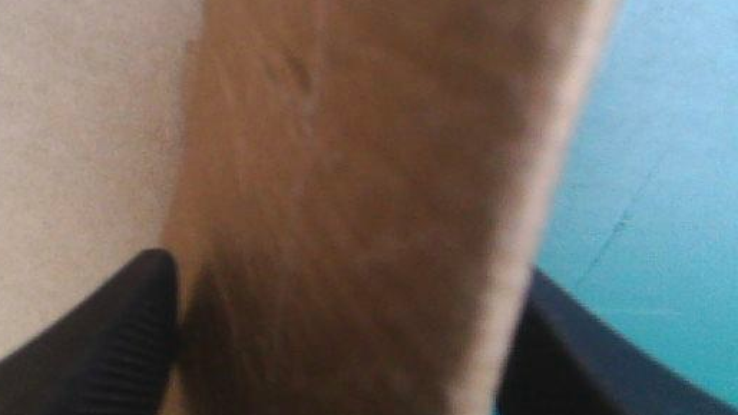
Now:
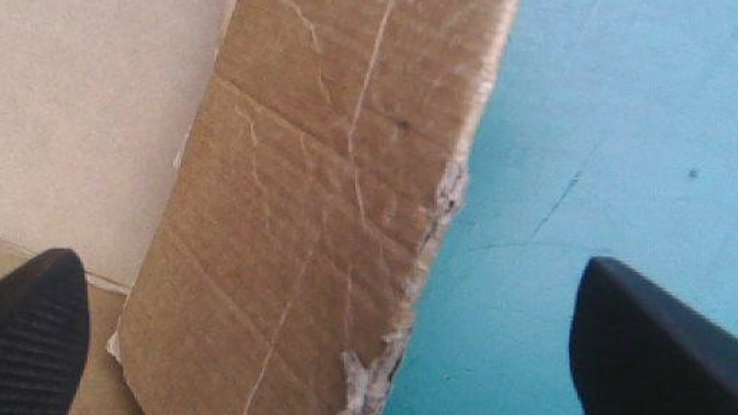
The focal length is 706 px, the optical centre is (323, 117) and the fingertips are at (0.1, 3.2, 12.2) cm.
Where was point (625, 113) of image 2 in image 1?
[694, 122]
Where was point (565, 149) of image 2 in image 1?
[606, 182]
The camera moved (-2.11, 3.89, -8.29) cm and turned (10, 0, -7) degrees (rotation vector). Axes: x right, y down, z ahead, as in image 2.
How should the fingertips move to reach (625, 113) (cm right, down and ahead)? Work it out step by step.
In image 1: (694, 122)
Lens distortion: small
With the camera's turn undone = (694, 122) rotated by (-10, 0, 7) degrees = (691, 293)
Shift in y = 293 - 113 = 180 px
Pixels from centre = 293 - 117 = 176 px
Depth = (focal length * move down - pixels from centre * move ahead) / shift = (706 * 3.89 - 176 * (-8.29)) / 180 = (2746.34 - (-1459.04)) / 180 = 4205.38 / 180 = 23.4 cm
Right of the camera = (x - centre x) * depth / focal length = (625 - 323) * 23.4 / 706 = 10.0 cm
Down from the camera = (y - centre y) * depth / focal length = (113 - 117) * 23.4 / 706 = -0.1 cm
From the fingertips = (right, down, depth) - fingertips = (10.0, -0.1, 23.4) - (0.1, 3.2, 12.2) = (9.9, -3.3, 11.2) cm
Between the fingers? no
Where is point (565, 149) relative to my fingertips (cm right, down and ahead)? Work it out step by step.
In image 1: (606, 182)
Lens distortion: small
With the camera's turn undone = (606, 182) rotated by (-10, 0, 7) degrees = (598, 345)
Shift in y = 345 - 149 = 196 px
Pixels from centre = 345 - 117 = 228 px
Depth = (focal length * move down - pixels from centre * move ahead) / shift = (706 * 3.89 - 228 * (-8.29)) / 196 = (2746.34 - (-1890.12)) / 196 = 4636.46 / 196 = 23.7 cm
Right of the camera = (x - centre x) * depth / focal length = (565 - 323) * 23.7 / 706 = 8.1 cm
Down from the camera = (y - centre y) * depth / focal length = (149 - 117) * 23.7 / 706 = 1.1 cm
From the fingertips = (right, down, depth) - fingertips = (8.1, 1.1, 23.7) - (0.1, 3.2, 12.2) = (8.0, -2.1, 11.5) cm
Between the fingers? no
